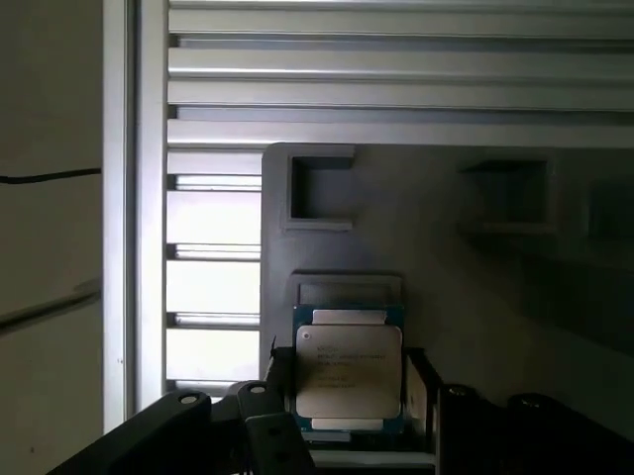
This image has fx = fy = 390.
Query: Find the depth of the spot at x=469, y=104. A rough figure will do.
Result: The distance from the camera to the spot at x=469, y=104 is 22 centimetres.
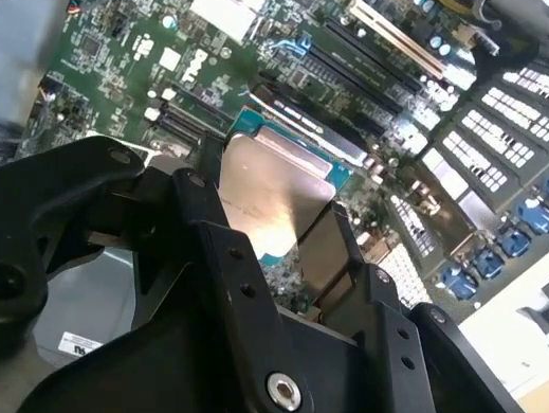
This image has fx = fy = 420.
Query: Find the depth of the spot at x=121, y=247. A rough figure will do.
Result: The distance from the camera to the spot at x=121, y=247 is 10 centimetres.
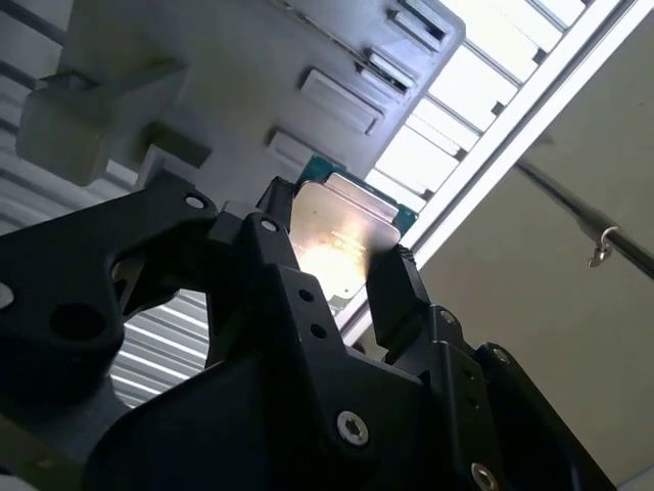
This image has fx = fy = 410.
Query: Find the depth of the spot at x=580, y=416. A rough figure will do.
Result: The distance from the camera to the spot at x=580, y=416 is 174 centimetres.
